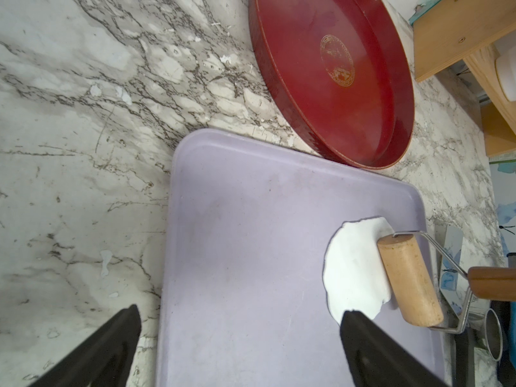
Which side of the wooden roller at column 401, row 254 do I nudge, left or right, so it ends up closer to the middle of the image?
Right
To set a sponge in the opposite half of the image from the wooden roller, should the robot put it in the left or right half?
Left
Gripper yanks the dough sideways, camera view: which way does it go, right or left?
Left
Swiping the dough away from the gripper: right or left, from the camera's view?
Right
